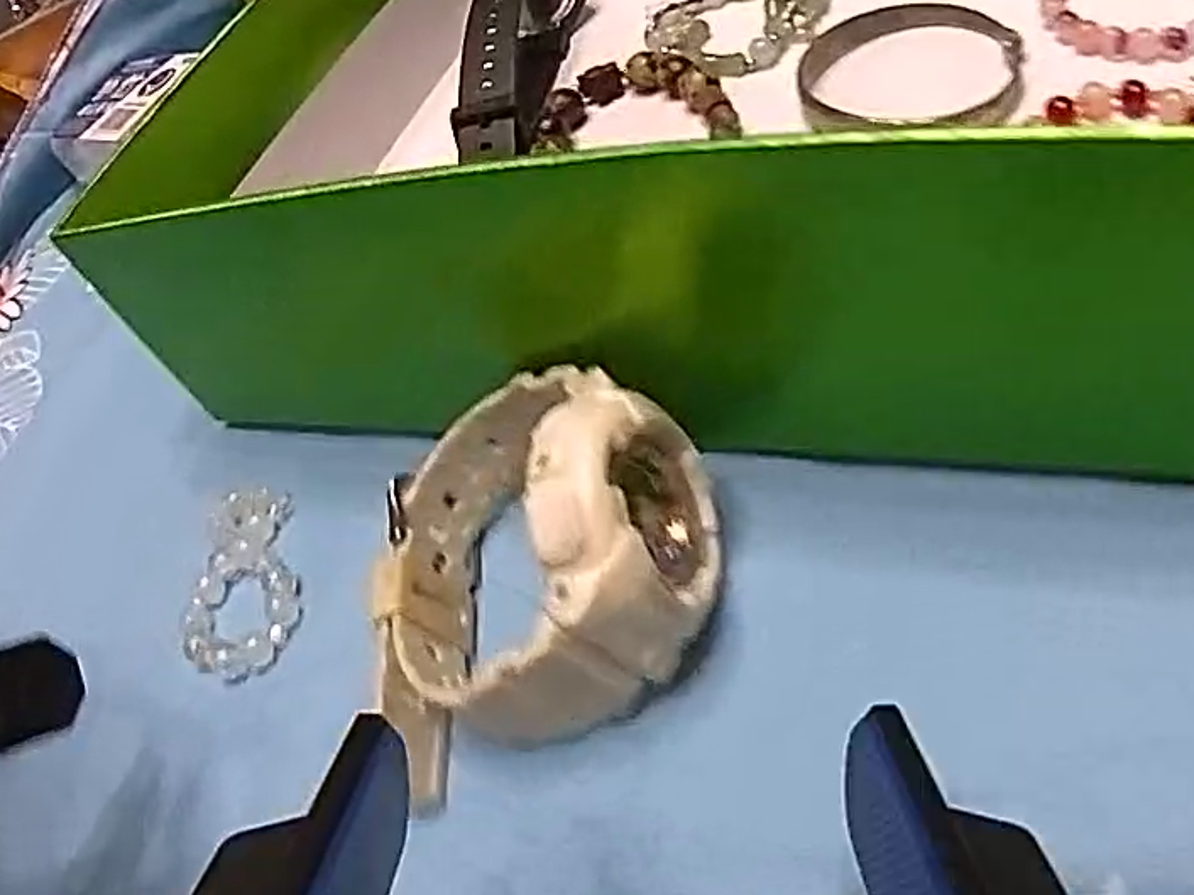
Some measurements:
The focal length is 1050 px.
Q1. To drag the green box near (x=819, y=283) away from the centre of the photo, which way should it be pulled, left or right?
A1. right

Q2. Towing the black watch near (x=516, y=39) and the white watch near (x=557, y=554) away from the lens together, is the black watch near (x=516, y=39) the trailing one?
A2. no

Q3. To touch the black watch near (x=516, y=39), would the camera have to travel farther than the white watch near (x=557, y=554) is from it?
A3. yes

Q4. Using top-left origin pixel coordinates, which of the white watch near (x=557, y=554) or the black watch near (x=516, y=39) has the minimum vertical coordinate?
A4. the black watch

Q5. If the gripper ignored the item closer to the image's bottom edge, which of the white watch near (x=557, y=554) or the black watch near (x=516, y=39) would it pick?
A5. the black watch

